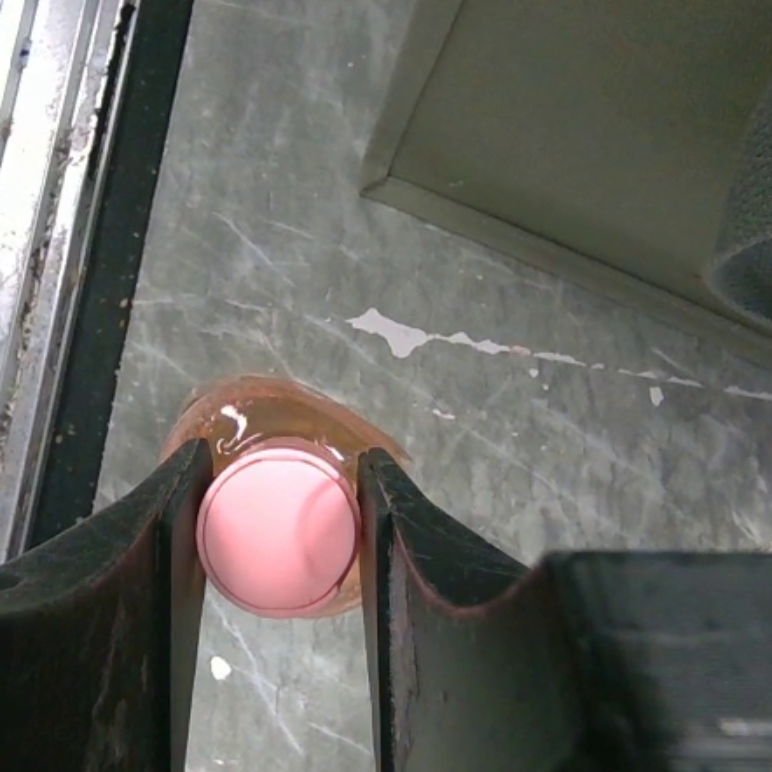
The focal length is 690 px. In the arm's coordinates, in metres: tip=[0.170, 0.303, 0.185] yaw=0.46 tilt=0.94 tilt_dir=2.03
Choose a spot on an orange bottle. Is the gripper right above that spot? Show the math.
Orange bottle: pixel (278, 530)
Spot straight below the gripper: (302, 453)
Offset right in the picture: about -0.004 m
Offset up in the picture: about -0.013 m
Picture right, in the arm's axes = (cos(yaw), sin(yaw)) = (cos(0.46), sin(0.46)) = (0.896, 0.444)
Picture up, in the arm's axes = (-sin(yaw), cos(yaw)) = (-0.444, 0.896)
Move = offset right * picture right + offset up * picture up = -0.004 * (0.896, 0.444) + (-0.013) * (-0.444, 0.896) = (0.002, -0.013) m
Goal = tip + move = (0.170, 0.303) + (0.002, -0.013) = (0.172, 0.290) m
Distance to move = sqrt(0.002^2 + (-0.013)^2) = 0.013 m
Lined up (within 0.02 m)? 0.013 < 0.02, so yes
